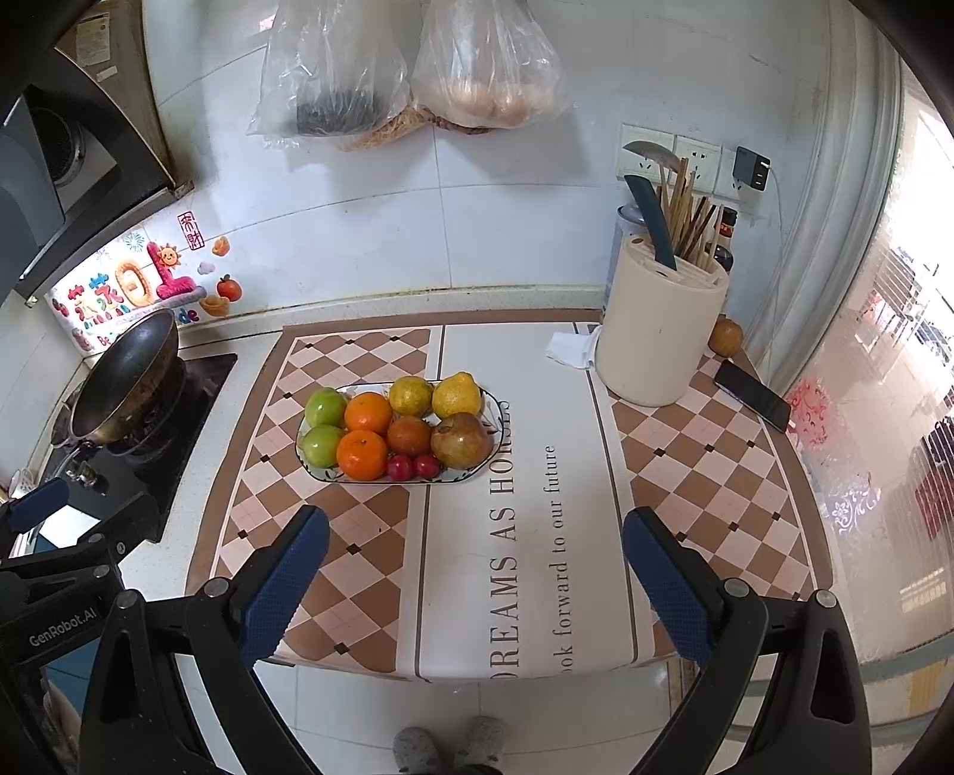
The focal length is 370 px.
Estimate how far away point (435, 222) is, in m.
0.526
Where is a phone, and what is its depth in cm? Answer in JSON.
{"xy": [752, 396], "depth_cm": 48.2}
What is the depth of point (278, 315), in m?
0.641
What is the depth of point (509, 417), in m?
0.499
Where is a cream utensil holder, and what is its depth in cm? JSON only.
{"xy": [660, 335], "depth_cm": 40.4}
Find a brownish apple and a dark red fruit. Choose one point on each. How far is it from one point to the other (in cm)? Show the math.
Brownish apple: pixel (460, 440), depth ~ 40.1 cm
Dark red fruit: pixel (409, 435), depth ~ 41.9 cm
Difference across the image ~ 6.0 cm
Depth difference = 41.9 - 40.1 = 1.8 cm
Straight-line distance = sqrt(difference across the image**2 + depth difference**2) = sqrt(6.0**2 + 1.8**2) = 6.3 cm
